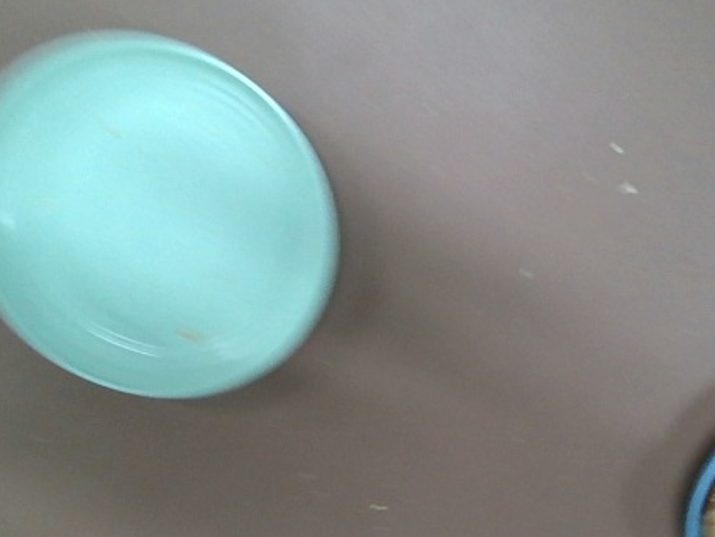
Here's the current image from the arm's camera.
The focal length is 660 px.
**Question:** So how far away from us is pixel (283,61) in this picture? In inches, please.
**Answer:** 14.3 inches.

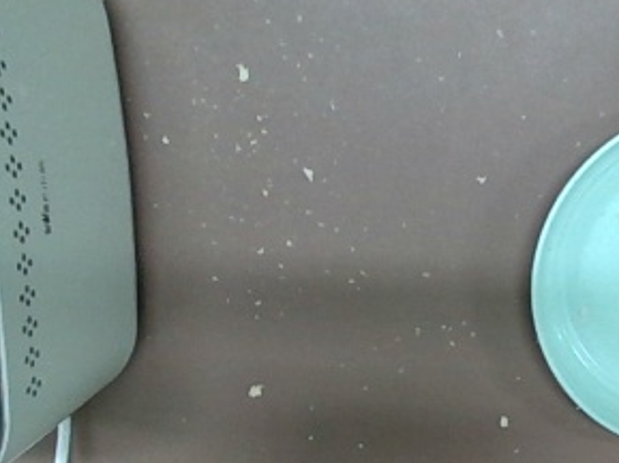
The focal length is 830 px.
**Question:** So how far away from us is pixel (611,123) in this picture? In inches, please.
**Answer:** 17.9 inches.

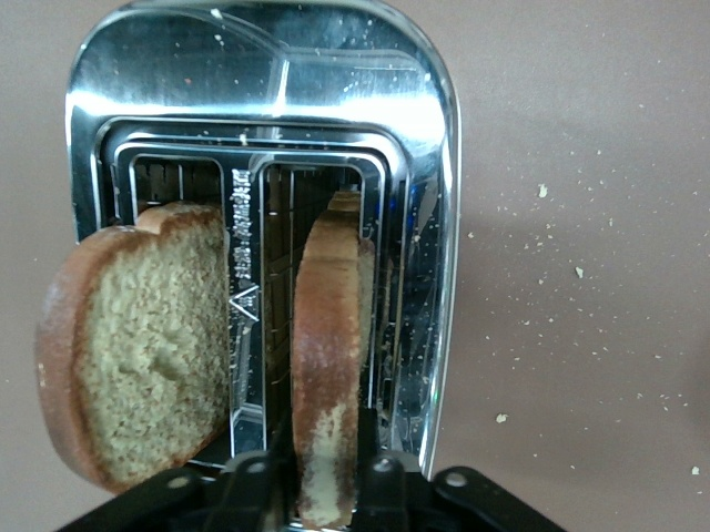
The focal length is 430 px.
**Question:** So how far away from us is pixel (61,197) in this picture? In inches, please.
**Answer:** 15.0 inches.

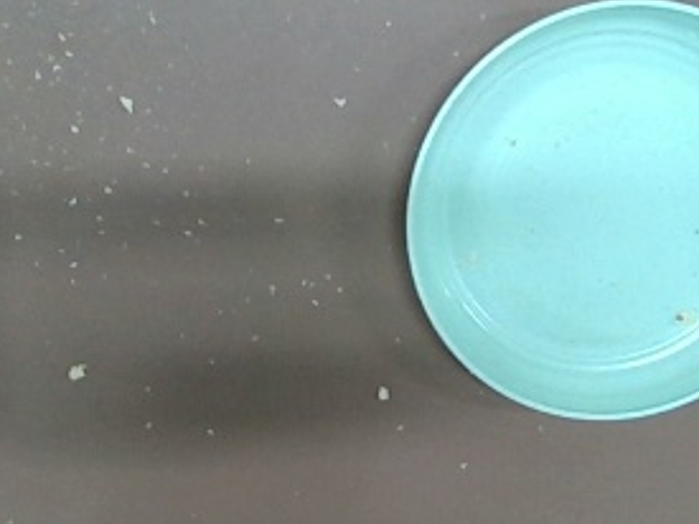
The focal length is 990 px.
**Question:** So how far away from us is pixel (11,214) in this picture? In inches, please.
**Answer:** 18.2 inches.

